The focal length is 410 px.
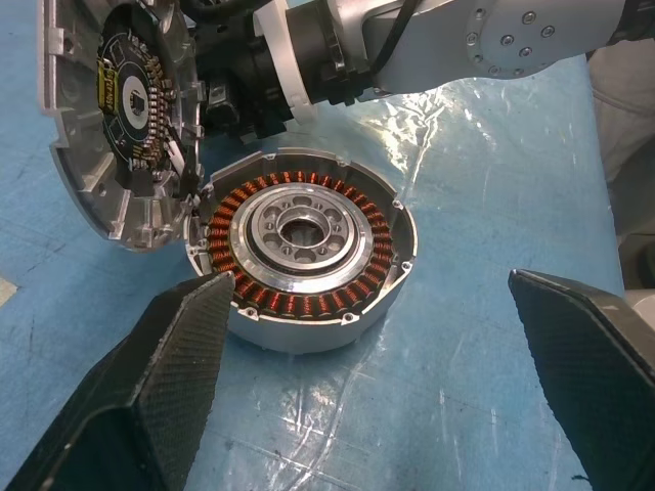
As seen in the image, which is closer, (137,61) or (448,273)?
(137,61)

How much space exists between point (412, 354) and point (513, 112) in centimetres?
23.7

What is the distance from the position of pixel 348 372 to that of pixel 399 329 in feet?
0.11

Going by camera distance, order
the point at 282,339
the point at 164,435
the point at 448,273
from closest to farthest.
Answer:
the point at 164,435 → the point at 282,339 → the point at 448,273

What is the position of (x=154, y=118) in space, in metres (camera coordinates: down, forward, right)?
(-0.045, 0.136, -0.058)

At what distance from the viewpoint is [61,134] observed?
0.09 metres

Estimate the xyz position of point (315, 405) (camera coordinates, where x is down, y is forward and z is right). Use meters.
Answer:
(0.064, 0.168, -0.004)

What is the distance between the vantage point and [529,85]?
0.35 metres

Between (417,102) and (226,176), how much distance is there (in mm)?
197

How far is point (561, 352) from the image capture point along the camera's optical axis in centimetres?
8.3

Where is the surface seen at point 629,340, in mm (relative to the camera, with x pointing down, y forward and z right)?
(15, 65, 49)

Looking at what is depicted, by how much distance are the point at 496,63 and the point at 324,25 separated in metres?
0.08

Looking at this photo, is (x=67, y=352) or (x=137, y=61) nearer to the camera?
(x=137, y=61)

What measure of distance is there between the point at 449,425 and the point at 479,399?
1.9cm

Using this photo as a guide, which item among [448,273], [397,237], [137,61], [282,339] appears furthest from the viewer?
[448,273]

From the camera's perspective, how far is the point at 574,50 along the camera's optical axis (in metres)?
0.18

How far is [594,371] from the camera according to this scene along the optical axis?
0.235 feet

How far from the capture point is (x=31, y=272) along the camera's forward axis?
18.6 cm

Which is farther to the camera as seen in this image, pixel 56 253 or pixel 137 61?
pixel 56 253

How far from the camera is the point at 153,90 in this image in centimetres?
13.5

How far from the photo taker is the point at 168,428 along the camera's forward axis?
2.64 inches

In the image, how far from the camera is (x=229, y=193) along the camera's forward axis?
16.9 cm

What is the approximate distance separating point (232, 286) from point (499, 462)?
136mm
